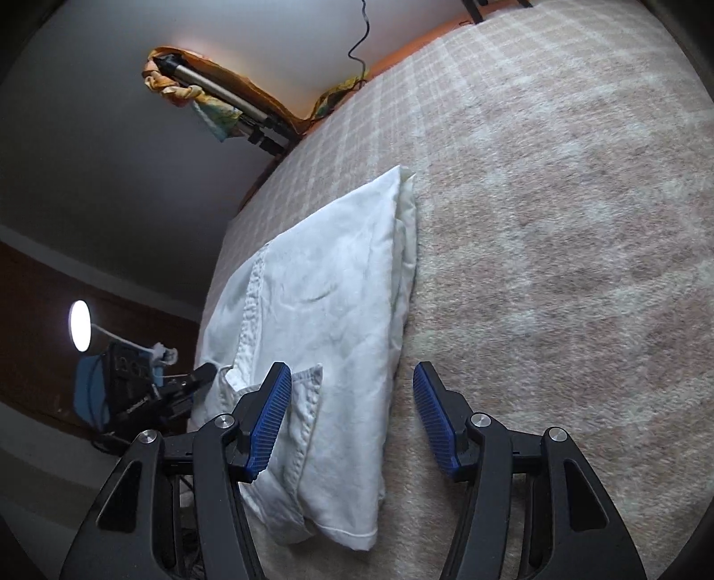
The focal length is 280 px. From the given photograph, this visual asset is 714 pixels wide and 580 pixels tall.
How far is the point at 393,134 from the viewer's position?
8.23 inches

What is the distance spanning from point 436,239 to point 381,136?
141 millimetres

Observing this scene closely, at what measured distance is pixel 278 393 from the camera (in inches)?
4.16

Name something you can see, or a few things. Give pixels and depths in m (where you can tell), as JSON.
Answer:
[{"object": "bedspread", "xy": [558, 223], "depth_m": 0.095}, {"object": "small lamp", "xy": [80, 326]}]

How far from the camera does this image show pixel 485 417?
7.4cm

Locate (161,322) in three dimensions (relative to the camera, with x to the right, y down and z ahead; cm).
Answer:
(-119.8, 17.8, 140.9)

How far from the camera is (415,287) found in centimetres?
14.6

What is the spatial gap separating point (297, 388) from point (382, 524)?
8.9 centimetres

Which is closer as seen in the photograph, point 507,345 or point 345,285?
point 507,345

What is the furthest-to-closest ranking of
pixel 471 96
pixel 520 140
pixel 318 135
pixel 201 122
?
pixel 201 122 > pixel 318 135 > pixel 471 96 > pixel 520 140

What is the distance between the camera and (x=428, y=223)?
0.501 feet

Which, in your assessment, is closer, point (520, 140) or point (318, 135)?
point (520, 140)

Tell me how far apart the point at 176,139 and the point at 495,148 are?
62.2 cm

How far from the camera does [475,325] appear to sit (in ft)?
0.376

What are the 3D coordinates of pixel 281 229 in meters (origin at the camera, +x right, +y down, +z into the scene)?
(-0.085, -0.078, 0.317)

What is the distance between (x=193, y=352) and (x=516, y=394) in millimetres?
1780

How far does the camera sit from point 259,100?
1.145 feet

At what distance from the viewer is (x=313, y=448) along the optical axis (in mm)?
114
